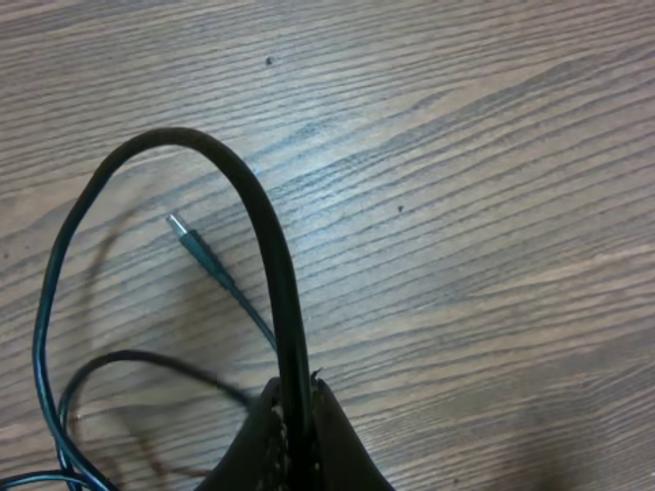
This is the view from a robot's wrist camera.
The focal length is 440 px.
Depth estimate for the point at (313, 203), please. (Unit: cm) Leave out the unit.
25.3

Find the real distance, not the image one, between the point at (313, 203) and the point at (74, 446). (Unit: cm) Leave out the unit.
18.7

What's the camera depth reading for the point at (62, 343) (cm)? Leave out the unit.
23.2

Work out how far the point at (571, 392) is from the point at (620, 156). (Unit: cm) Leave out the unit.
14.9

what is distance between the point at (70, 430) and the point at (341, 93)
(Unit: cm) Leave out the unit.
24.0

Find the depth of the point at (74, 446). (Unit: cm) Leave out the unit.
23.2

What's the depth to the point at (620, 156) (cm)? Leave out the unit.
28.2

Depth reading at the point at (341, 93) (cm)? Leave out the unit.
25.5

